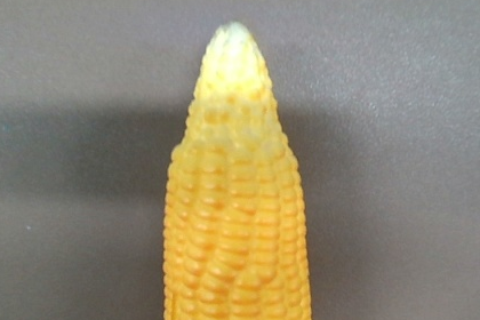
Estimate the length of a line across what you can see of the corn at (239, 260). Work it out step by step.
Physical span ≈ 4.2 cm
Edges: (165, 262), (306, 260)
Apparent span = √((306 - 165)² + (262 - 260)²) = 141 px
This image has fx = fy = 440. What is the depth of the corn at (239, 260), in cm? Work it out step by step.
Depth = focal length × physical span / apparent span = 440 × 4.2 / 141 = 13.1 cm
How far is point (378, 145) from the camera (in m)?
0.15
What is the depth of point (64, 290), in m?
0.16
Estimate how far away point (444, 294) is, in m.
0.16
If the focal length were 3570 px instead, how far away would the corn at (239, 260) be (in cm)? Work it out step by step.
Depth = focal length × physical span / apparent span = 3570 × 4.2 / 141 = 106.3 cm
